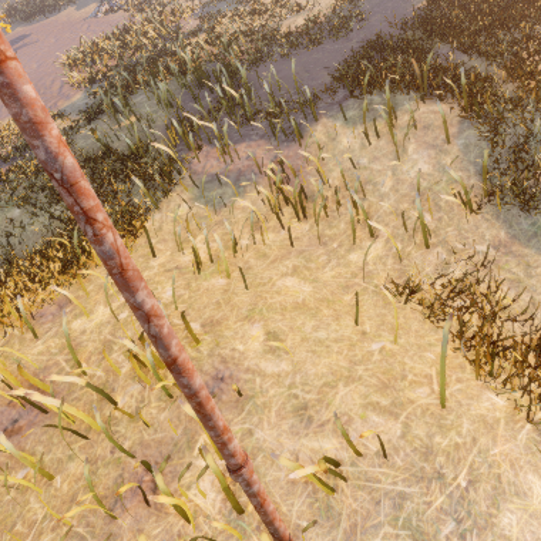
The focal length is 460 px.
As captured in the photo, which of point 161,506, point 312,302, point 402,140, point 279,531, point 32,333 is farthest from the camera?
point 402,140

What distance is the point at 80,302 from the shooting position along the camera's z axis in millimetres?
8941

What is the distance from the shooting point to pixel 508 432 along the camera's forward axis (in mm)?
4863

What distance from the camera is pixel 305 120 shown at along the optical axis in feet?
36.6

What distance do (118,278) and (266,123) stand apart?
9614 mm

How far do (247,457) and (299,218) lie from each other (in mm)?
6040

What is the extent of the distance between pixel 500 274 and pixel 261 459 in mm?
4631

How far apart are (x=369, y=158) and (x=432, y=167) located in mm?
1457

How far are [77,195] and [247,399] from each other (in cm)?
419

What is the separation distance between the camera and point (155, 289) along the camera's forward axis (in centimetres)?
878

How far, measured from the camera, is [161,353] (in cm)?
325

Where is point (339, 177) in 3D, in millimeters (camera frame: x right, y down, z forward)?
(1579, -2131, 9995)

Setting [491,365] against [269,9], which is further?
[269,9]

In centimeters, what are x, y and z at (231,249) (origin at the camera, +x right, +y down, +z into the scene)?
(-77, -48, 956)

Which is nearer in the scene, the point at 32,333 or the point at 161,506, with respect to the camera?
the point at 161,506

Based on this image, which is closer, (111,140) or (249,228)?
(249,228)

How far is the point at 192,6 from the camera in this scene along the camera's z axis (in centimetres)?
2152

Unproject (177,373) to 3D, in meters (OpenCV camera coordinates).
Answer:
(-0.62, 0.69, 3.37)

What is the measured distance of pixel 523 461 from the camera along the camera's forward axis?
15.1ft

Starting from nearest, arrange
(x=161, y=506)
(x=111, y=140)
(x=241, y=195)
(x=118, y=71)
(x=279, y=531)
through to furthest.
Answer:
(x=279, y=531), (x=161, y=506), (x=241, y=195), (x=111, y=140), (x=118, y=71)

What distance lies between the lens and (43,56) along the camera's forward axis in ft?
83.8

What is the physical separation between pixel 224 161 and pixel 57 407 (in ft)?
21.1

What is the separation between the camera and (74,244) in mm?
10657
